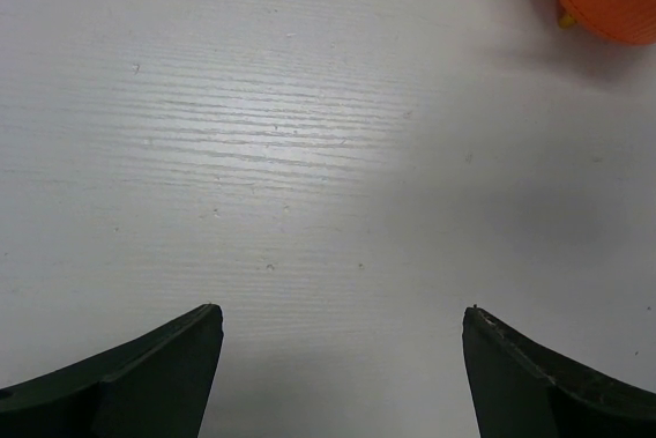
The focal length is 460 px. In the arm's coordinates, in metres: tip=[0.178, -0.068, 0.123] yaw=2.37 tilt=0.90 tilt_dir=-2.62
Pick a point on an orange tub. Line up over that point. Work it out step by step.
Orange tub: pixel (631, 13)
Where the gripper would land: (283, 289)
Error right in the image ≈ 0.197 m
Error up in the image ≈ 0.163 m
Image right, in the arm's axes = (cos(yaw), sin(yaw)) = (cos(2.37), sin(2.37)) = (-0.717, 0.697)
Image up, in the arm's axes = (-sin(yaw), cos(yaw)) = (-0.697, -0.717)
Move = error right × image right + error up × image up = 0.197 × (-0.717, 0.697) + 0.163 × (-0.697, -0.717) = (-0.255, 0.020) m
Goal = tip + move = (0.178, -0.068) + (-0.255, 0.020) = (-0.077, -0.048) m
Distance to move = √((-0.255)² + 0.020²) = 0.256 m
Lined up before moving (within 0.02 m)? 0.256 ≥ 0.02, so no
